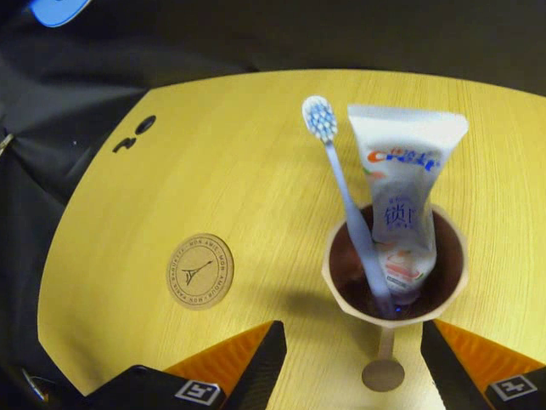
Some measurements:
If I'm looking through this camera, how far away is the point at (333, 71)? Answer in a sentence.

In camera coordinates, the point at (333, 71) has a depth of 36.9cm.

How much depth separates the point at (470, 351) from the point at (354, 402)? Answer in a sentence.

Taking the point at (470, 351) as the reference, the point at (354, 402) is farther away by 8.7cm.

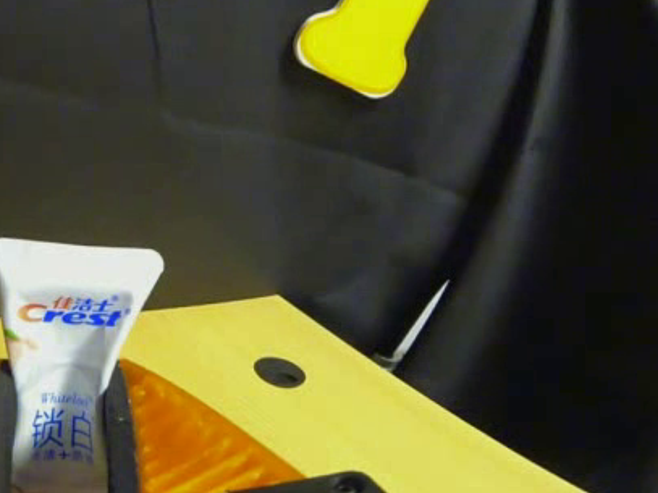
If I'm looking through this camera, how far away is the point at (110, 60)? Answer in a sentence.

In camera coordinates, the point at (110, 60) has a depth of 28.7cm.

How much depth separates the point at (88, 122) from the point at (285, 8)? Answer in a sentence.

Taking the point at (88, 122) as the reference, the point at (285, 8) is farther away by 5.7cm.

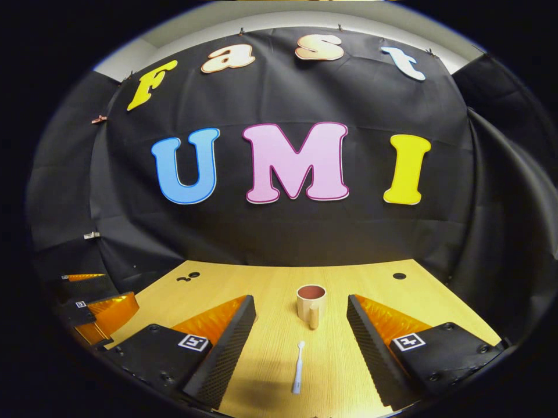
If I'm looking through this camera, how far away is the point at (409, 143)? Answer in a sentence.

In camera coordinates, the point at (409, 143) has a depth of 51.3cm.

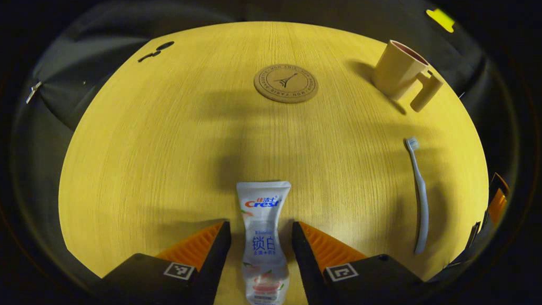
If I'm looking through this camera, how far away is the point at (299, 221)? Answer in a sentence.

In camera coordinates, the point at (299, 221) has a depth of 13.9cm.

